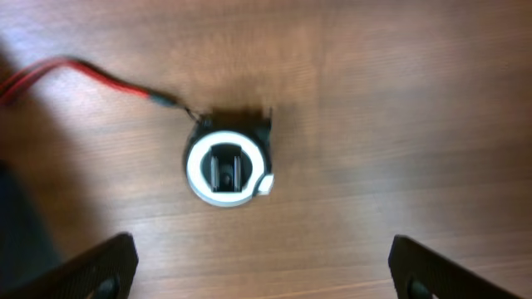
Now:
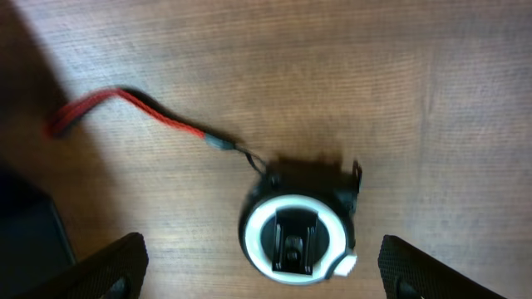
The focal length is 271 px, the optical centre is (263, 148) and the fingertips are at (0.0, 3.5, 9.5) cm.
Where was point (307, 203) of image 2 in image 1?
[233, 138]
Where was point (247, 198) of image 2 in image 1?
[187, 141]
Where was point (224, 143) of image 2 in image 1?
[166, 101]
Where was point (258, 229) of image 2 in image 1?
[198, 162]
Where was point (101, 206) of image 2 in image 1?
[62, 167]
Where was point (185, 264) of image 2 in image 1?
[146, 210]
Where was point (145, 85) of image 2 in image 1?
[89, 54]
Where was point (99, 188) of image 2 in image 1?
[56, 152]
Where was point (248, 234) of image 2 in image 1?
[189, 166]
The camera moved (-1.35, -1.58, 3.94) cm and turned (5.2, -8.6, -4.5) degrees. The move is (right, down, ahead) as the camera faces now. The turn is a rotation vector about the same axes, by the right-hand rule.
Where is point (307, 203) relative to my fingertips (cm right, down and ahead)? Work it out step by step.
In image 1: (233, 138)
Lens distortion: small
With the camera's turn undone = (233, 138) rotated by (-5.2, 8.6, 4.5) degrees = (274, 162)
Parallax in y = 162 - 203 = -41 px
Pixels from centre = 162 - 148 = 14 px
Depth = (focal length * move down - pixels from centre * move ahead) / parallax = (271 * (-1.58) - 14 * 3.94) / (-41) = (-428.18 - 55.16) / (-41) = -483.34 / (-41) = 11.8 cm
Right of the camera = (x - centre x) * depth / focal length = (307 - 263) * 11.8 / 271 = 1.9 cm
Down from the camera = (y - centre y) * depth / focal length = (203 - 148) * 11.8 / 271 = 2.4 cm
Offset = (right, down, depth) - fingertips = (1.9, 2.4, 11.8) - (0.0, 3.5, 9.5) = (1.9, -1.1, 2.3) cm
Would the fingertips close on that exact spot? no
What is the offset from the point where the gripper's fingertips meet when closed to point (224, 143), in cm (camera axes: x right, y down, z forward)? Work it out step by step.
In image 1: (166, 101)
Lens distortion: small
With the camera's turn undone = (166, 101) rotated by (-5.2, 8.6, 4.5) degrees = (214, 122)
Parallax in y = 122 - 143 = -21 px
Pixels from centre = 122 - 148 = -26 px
Depth = (focal length * move down - pixels from centre * move ahead) / parallax = (271 * (-1.58) - (-26) * 3.94) / (-21) = (-428.18 - (-102.44)) / (-21) = -325.74 / (-21) = 15.5 cm
Right of the camera = (x - centre x) * depth / focal length = (224 - 263) * 15.5 / 271 = -2.2 cm
Down from the camera = (y - centre y) * depth / focal length = (143 - 148) * 15.5 / 271 = -0.3 cm
Offset = (right, down, depth) - fingertips = (-2.2, -0.3, 15.5) - (0.0, 3.5, 9.5) = (-2.2, -3.8, 6.0) cm
Would the fingertips close on that exact spot? no
